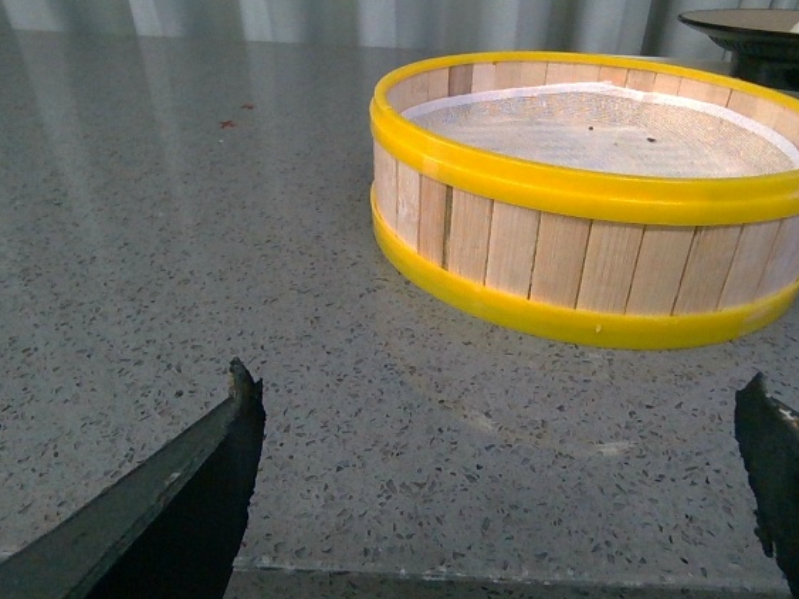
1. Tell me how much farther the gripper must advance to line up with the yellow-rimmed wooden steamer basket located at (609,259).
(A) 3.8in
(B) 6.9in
(A)
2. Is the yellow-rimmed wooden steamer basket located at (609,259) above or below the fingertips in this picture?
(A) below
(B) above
(B)
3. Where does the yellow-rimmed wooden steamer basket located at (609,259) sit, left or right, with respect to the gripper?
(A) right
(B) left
(A)
